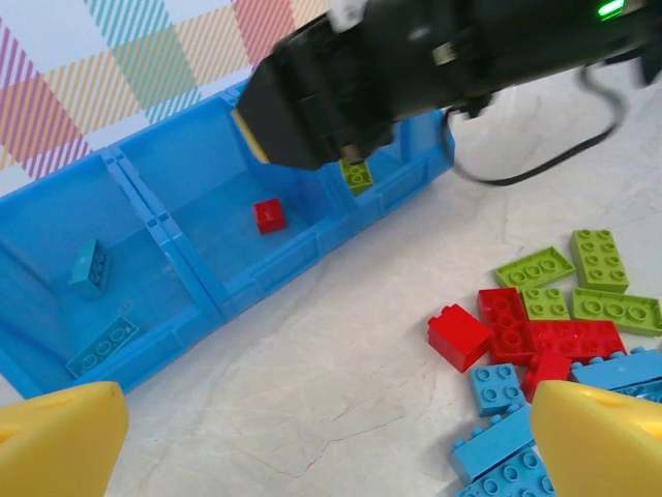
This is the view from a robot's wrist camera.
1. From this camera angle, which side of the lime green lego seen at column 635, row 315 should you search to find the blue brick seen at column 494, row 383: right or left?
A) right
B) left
B
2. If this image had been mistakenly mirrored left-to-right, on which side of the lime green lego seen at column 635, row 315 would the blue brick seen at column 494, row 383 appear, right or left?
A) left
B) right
B
